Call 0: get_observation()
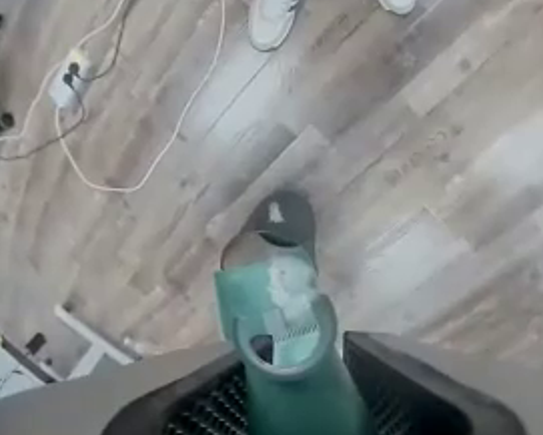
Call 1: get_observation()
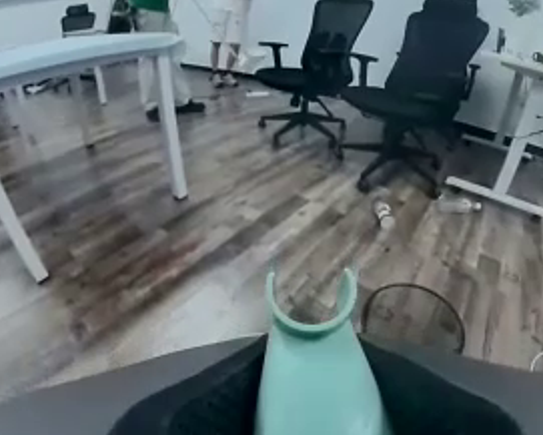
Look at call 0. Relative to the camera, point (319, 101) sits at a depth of 29.6 inches.
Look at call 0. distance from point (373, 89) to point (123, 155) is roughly 31.4 inches
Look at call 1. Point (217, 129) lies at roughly 86.5 inches from the camera.
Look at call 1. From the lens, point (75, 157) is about 72.9 inches away.
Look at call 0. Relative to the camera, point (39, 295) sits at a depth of 57.5 inches.
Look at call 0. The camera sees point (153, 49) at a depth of 30.2 inches.
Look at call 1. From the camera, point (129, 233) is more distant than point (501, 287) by 12.0 inches.
